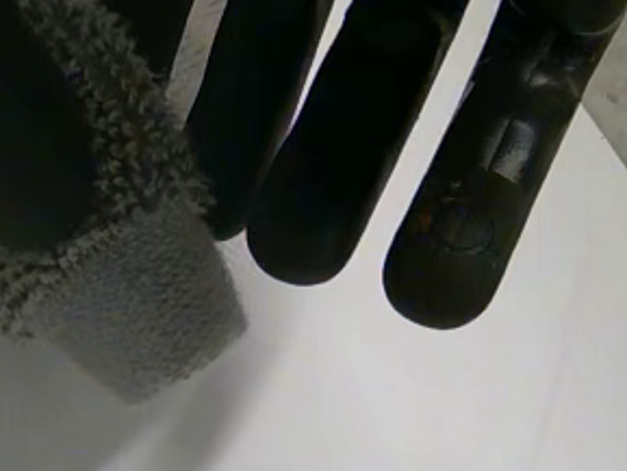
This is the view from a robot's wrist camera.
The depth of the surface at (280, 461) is 19.0 cm.
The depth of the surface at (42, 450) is 14.2 cm.
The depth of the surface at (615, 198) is 56.1 cm.
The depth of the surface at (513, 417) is 28.7 cm.
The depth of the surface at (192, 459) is 16.9 cm.
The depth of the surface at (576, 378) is 34.8 cm.
